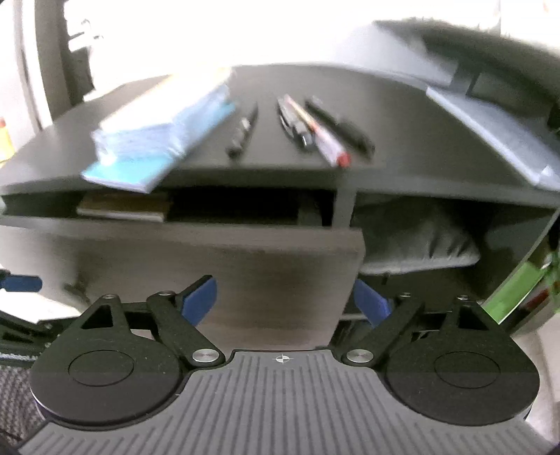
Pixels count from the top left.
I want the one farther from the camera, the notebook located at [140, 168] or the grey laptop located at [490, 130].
I'd go with the grey laptop.
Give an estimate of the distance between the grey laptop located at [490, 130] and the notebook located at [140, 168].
Around 38.7 cm.
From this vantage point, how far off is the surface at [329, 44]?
That's 45.5 cm.
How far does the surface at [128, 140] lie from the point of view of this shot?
Roughly 17.0 cm from the viewpoint.
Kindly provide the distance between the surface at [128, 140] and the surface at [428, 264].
Just about 44.7 cm.
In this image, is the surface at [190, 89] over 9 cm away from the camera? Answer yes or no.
Yes
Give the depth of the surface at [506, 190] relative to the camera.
Its depth is about 16.9 cm.
